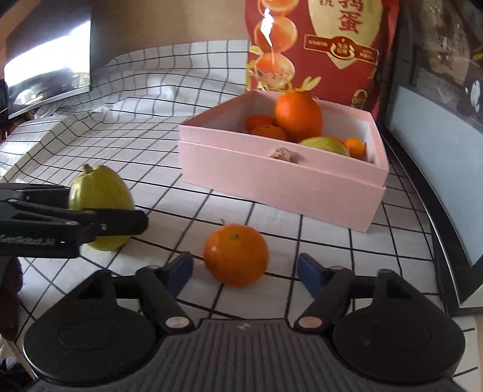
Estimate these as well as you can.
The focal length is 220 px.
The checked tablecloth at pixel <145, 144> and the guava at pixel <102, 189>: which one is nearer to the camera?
the guava
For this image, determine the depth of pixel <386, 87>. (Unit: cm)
29.8 centimetres
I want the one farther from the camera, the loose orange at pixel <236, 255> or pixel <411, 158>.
pixel <411, 158>
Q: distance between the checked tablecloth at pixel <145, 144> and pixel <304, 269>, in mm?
315 millimetres
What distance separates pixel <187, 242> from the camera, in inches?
7.1 inches
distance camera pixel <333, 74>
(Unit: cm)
28.4 centimetres
